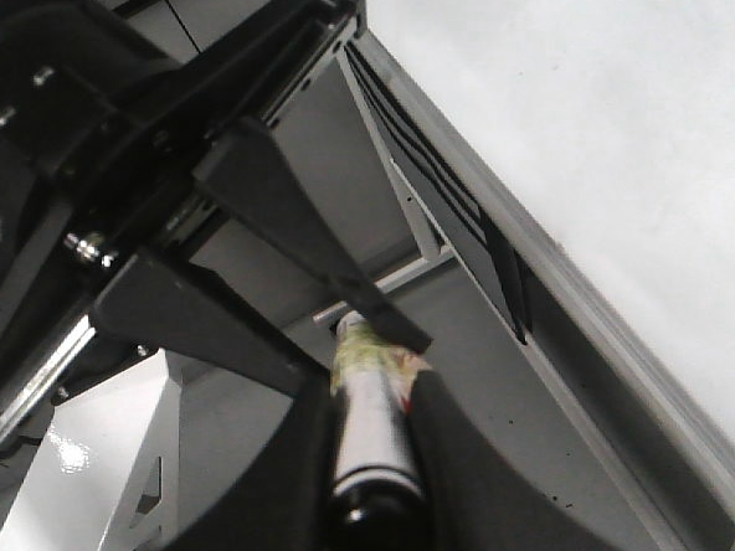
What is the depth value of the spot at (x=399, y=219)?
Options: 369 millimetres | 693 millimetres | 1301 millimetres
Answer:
1301 millimetres
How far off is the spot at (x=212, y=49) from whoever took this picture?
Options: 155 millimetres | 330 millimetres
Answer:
155 millimetres
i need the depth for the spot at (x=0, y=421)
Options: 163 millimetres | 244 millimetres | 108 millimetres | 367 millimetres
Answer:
163 millimetres
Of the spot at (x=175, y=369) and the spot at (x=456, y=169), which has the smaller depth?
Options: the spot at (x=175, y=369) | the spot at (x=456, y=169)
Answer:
the spot at (x=456, y=169)
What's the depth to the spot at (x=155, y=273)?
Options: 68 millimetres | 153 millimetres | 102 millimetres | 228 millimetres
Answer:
153 millimetres
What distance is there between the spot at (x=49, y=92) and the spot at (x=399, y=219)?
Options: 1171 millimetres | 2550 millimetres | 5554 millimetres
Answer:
1171 millimetres
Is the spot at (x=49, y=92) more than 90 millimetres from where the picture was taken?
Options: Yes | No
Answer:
Yes
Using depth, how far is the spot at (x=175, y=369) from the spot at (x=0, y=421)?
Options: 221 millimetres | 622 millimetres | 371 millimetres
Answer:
371 millimetres
